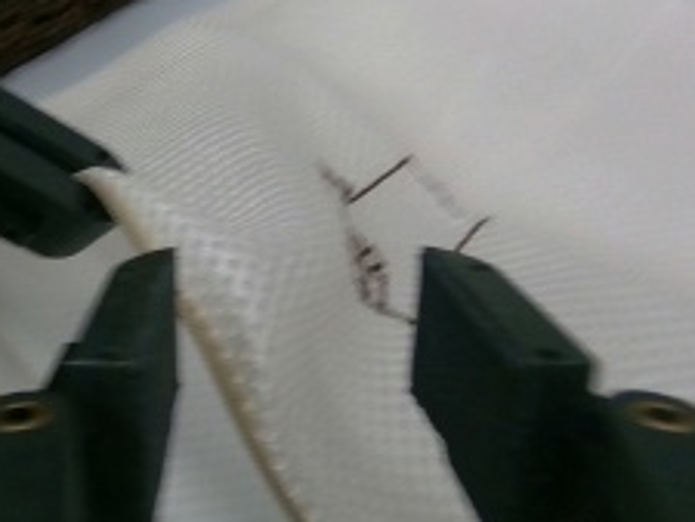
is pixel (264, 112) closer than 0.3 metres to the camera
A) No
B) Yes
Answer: B
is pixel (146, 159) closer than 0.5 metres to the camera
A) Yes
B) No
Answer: A
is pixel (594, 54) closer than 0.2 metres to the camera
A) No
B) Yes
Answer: A
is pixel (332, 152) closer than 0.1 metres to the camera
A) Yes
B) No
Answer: B
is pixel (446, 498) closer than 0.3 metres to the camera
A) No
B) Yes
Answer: B
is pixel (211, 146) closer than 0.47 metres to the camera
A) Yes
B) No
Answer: A
